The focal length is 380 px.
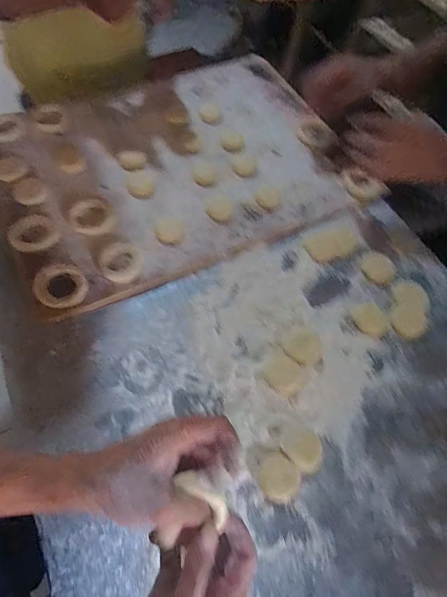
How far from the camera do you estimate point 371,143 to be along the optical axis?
565mm

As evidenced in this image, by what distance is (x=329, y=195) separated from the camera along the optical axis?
64.9cm

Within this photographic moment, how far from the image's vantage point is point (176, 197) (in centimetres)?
59.9

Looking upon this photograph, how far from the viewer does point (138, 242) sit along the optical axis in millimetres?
546

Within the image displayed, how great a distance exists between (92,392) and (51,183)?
0.348m

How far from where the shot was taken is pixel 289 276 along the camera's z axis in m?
0.564

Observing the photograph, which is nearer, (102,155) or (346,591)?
(346,591)

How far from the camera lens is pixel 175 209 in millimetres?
585

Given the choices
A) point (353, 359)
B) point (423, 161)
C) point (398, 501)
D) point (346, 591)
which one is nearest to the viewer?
point (346, 591)

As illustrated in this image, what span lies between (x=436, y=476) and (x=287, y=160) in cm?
52.1

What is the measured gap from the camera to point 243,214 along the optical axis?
601 millimetres

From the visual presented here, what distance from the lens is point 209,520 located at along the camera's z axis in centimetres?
28.5

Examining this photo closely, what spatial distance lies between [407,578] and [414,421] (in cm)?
16.1

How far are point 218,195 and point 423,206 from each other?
41.0 cm

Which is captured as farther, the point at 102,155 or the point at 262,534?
the point at 102,155

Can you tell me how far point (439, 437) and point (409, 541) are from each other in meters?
0.124

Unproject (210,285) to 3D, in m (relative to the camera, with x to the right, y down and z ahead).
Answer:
(-0.020, -0.021, 0.535)

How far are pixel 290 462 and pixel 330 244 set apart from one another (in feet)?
1.079

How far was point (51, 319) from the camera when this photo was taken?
0.471 meters

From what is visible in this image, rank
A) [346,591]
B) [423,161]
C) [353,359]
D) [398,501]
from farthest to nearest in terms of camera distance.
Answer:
[423,161] > [353,359] > [398,501] > [346,591]

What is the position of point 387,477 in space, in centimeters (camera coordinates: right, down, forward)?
(17.9, 19.6, 44.4)

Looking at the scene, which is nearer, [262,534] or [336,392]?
[262,534]

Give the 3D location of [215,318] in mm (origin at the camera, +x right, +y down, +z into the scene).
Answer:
(-13, 25, 511)
